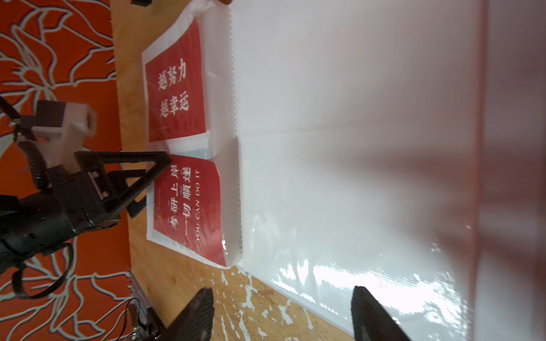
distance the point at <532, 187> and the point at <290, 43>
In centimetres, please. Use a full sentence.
A straight line from the point at <532, 187> to the point at <290, 43> would be 15.0 centimetres long.
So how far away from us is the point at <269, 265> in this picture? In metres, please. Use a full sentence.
The camera sees the point at <269, 265> at a depth of 0.205 metres.
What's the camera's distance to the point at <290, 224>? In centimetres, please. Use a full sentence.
From the lens, the point at <290, 224> is about 18.0 centimetres away.
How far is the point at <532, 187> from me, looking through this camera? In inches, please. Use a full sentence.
The distance from the camera to the point at <532, 187> is 3.2 inches.
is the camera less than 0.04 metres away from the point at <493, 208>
nope
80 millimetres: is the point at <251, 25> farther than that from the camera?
yep
